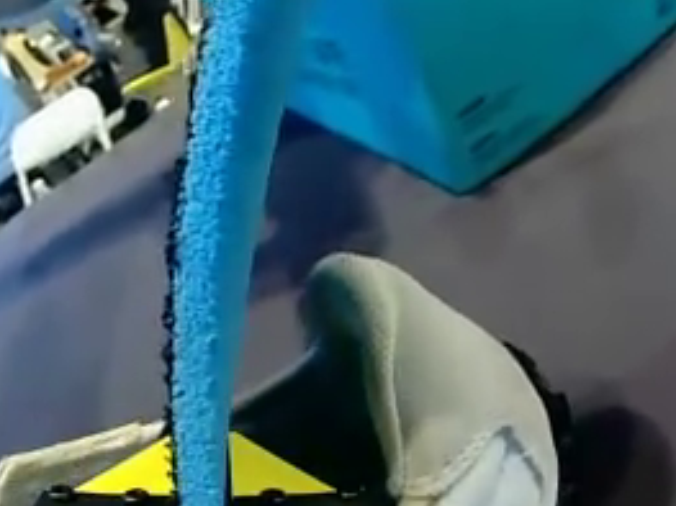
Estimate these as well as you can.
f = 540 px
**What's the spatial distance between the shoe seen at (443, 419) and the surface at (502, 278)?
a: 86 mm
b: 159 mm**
b

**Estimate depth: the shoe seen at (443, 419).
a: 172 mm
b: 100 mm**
b

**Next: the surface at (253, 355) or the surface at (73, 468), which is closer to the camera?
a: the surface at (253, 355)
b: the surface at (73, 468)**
b

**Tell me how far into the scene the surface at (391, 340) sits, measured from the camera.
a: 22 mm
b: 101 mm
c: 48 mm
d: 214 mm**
b

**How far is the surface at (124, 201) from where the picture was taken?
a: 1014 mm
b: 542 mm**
b

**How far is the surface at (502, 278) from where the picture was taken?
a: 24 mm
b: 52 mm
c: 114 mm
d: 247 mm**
d

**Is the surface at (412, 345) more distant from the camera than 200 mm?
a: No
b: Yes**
a

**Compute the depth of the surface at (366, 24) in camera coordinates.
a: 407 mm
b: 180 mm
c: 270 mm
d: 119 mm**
c

